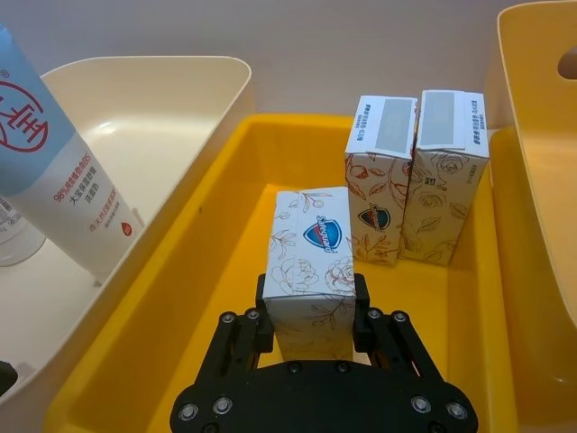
[request] Which object lies further away from the lens, the small cream carton at [311, 258] or the yellow tray at [195, 271]? Use a full sentence.
[reply] Between the small cream carton at [311, 258] and the yellow tray at [195, 271], the one lying at greater depth is the yellow tray.
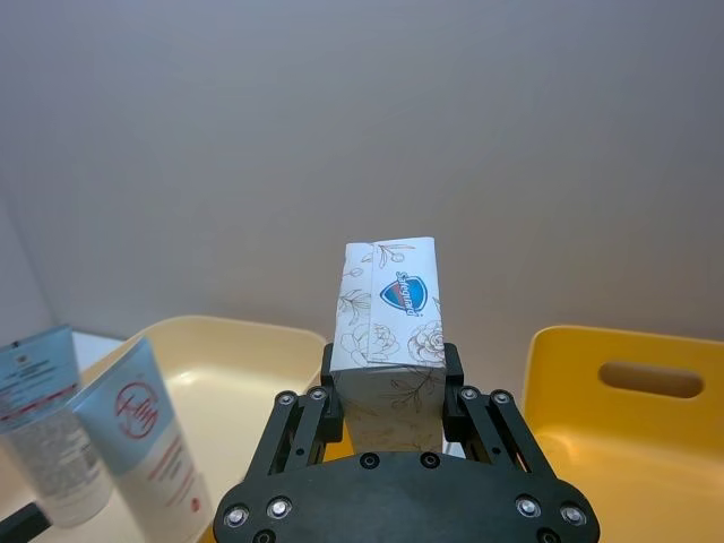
[request] Which object lies further away from the lens, the carton at [390, 304] or the spot at [257, 436]? Use a full sentence.
[reply] Between the carton at [390, 304] and the spot at [257, 436], the one lying at greater depth is the spot at [257, 436].
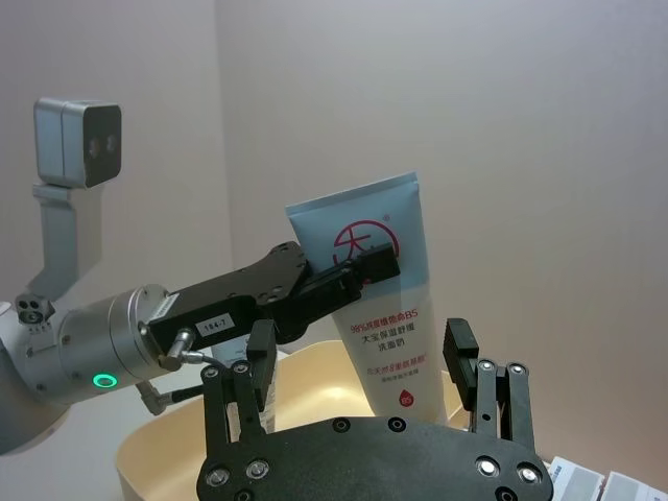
[request] Which object lies further away from the lens, the tube at [381, 303] or the spot at [607, 195]? Use a full sentence.
[reply] Between the tube at [381, 303] and the spot at [607, 195], the one lying at greater depth is the spot at [607, 195].
